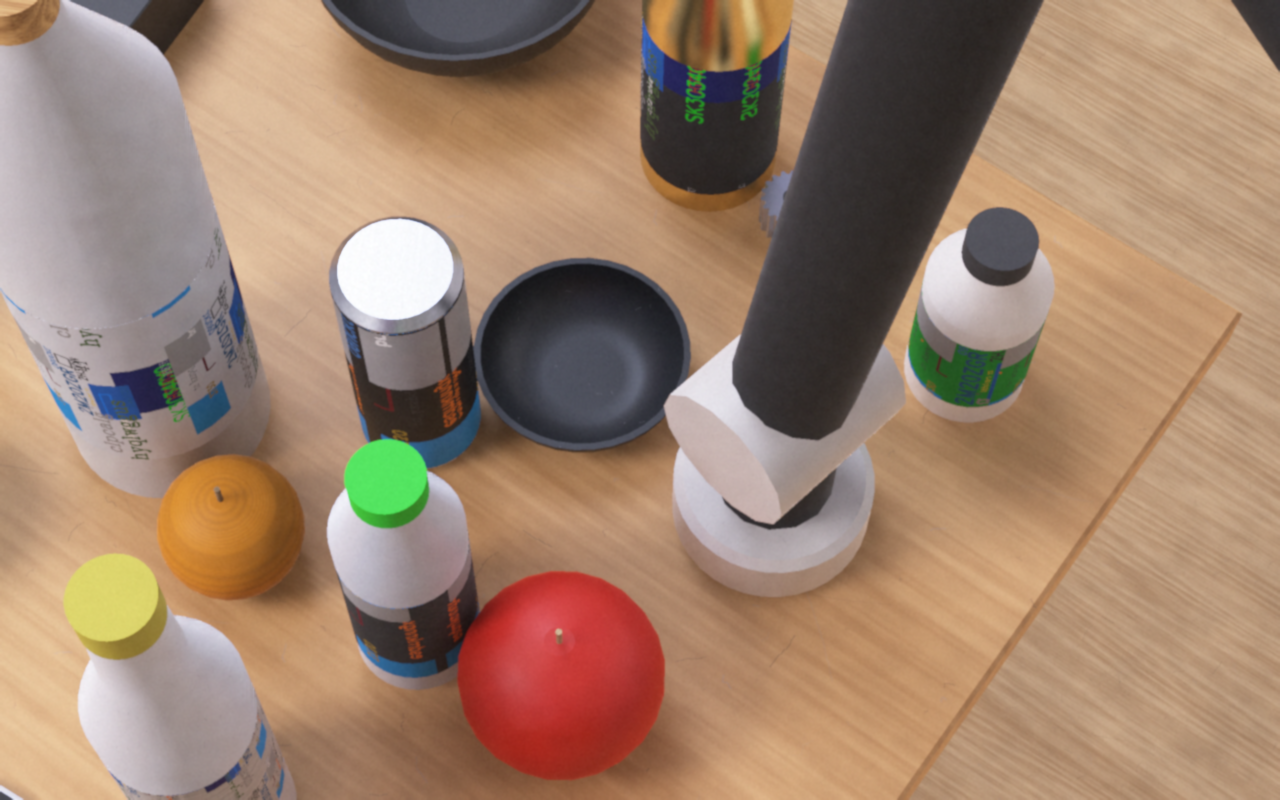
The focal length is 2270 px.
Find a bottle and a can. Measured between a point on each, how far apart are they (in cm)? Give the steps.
Bottle: pixel (979, 317), depth ~ 93.8 cm
Can: pixel (408, 336), depth ~ 88.7 cm
Gap in the image plane ~ 23.1 cm
Depth gap = 93.8 - 88.7 = 5.1 cm
Total distance = sqrt(gap in the image plane**2 + depth gap**2) = sqrt(23.1**2 + 5.1**2) = 23.7 cm
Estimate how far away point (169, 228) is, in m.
0.826
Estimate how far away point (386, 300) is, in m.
0.885
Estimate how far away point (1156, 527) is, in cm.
182.5
